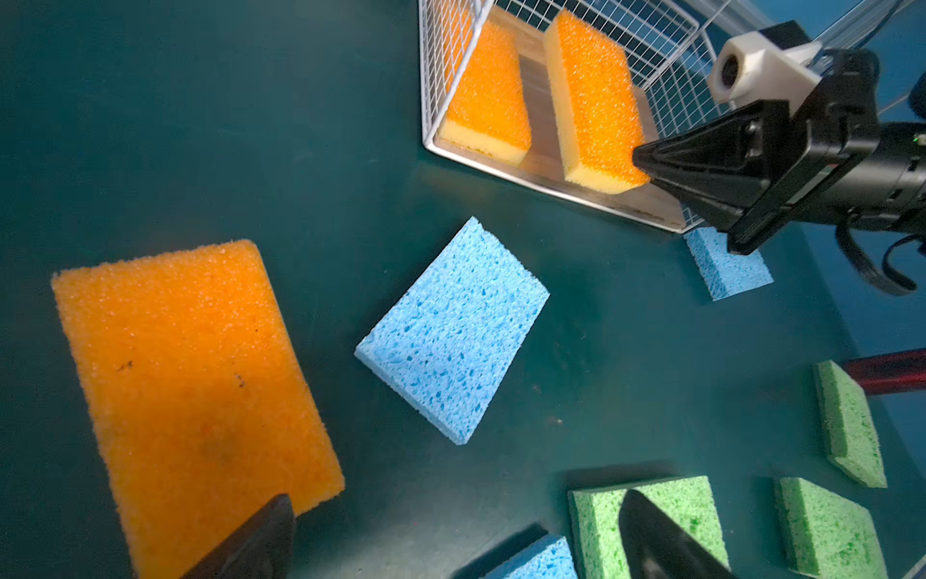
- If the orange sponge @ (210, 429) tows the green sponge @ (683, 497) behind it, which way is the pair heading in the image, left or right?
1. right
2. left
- 2. left
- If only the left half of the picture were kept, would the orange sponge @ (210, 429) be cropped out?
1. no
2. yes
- 1. no
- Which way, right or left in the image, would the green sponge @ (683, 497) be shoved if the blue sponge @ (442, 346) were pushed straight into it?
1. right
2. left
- 1. right
